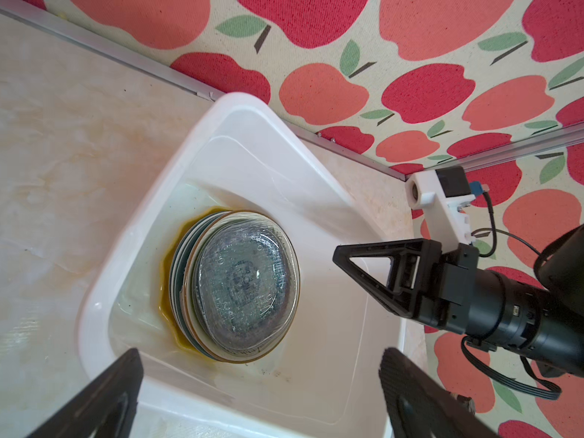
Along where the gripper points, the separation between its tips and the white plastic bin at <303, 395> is 14.2 centimetres.
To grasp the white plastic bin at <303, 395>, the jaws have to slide right.
